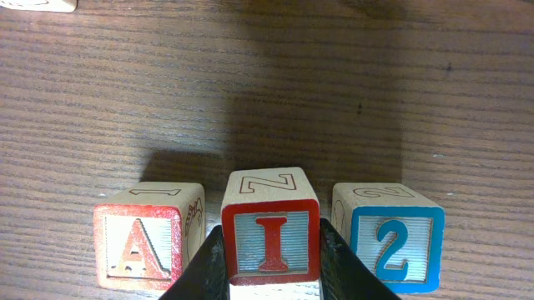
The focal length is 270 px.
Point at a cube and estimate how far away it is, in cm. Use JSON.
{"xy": [269, 211], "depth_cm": 8.3}
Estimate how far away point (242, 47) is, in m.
0.11
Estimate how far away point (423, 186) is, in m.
0.11
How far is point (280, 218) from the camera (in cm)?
8.3
